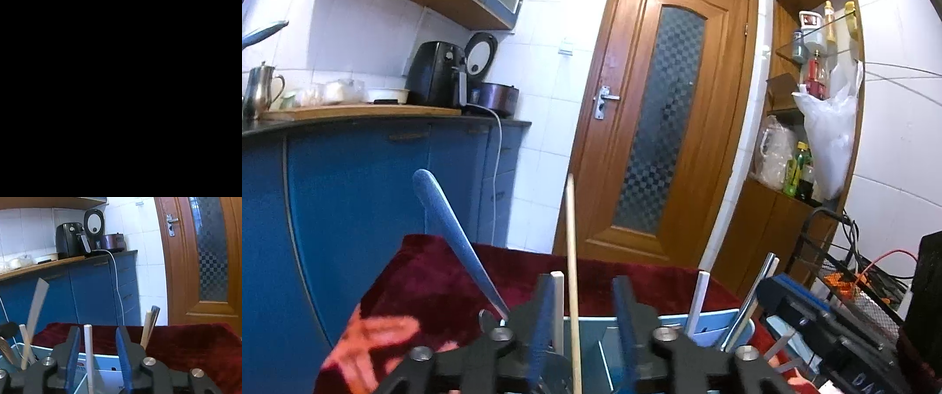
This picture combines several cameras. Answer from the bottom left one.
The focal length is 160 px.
Roughly how far is pixel 3,298 from the white plastic-handled utensil near 89,357 in the actual scene?
Answer:
roughly 63.4 cm
From where this photo was taken, how far away is the white plastic-handled utensil near 89,357?
Answer:
roughly 16.7 cm
Please report the distance between the lens and pixel 55,207.
Answer:
roughly 127.0 cm
